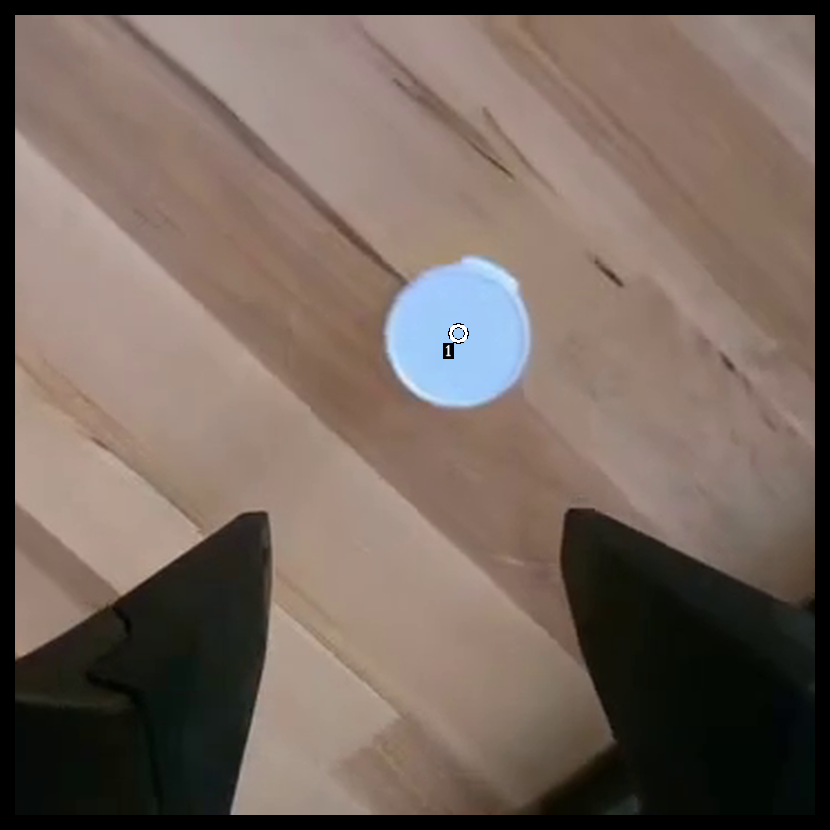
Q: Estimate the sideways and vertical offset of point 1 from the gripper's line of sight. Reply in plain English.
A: I'd say 0.7 centimeters to the right and 2.3 centimeters up.
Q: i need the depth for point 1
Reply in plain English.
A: Roughly 13.3 centimeters from the viewpoint.
